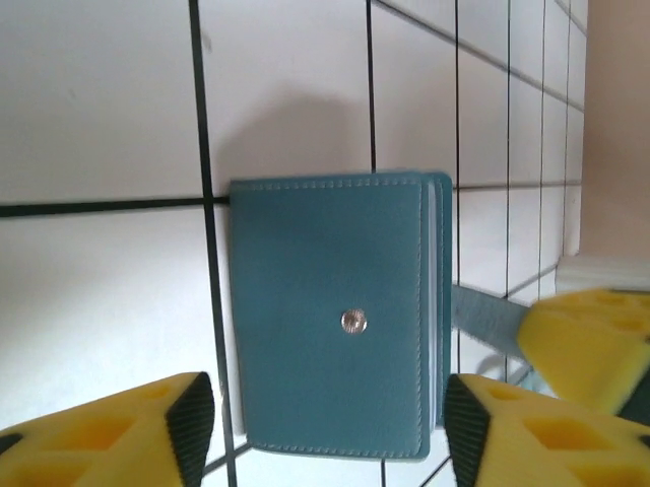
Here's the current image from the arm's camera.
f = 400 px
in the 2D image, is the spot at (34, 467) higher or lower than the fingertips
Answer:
lower
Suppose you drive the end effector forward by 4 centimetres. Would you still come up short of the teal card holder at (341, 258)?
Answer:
yes
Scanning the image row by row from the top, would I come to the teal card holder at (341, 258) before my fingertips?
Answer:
yes
